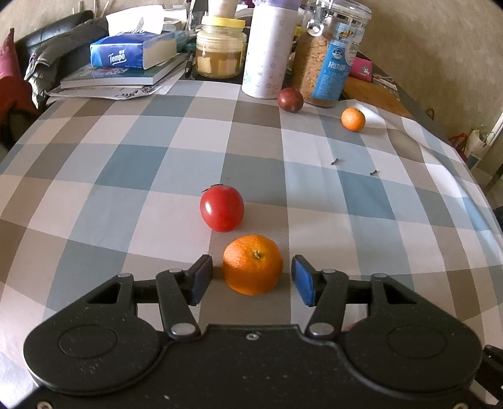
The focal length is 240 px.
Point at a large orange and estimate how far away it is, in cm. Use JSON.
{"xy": [252, 267], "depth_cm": 13.8}
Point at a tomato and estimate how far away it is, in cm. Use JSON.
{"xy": [220, 205], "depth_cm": 17.3}
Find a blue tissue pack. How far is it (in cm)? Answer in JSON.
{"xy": [138, 48], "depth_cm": 30.3}
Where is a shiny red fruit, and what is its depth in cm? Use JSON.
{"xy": [290, 100], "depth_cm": 30.9}
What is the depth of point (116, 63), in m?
0.332
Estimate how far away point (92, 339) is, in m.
0.046
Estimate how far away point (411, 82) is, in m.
1.246
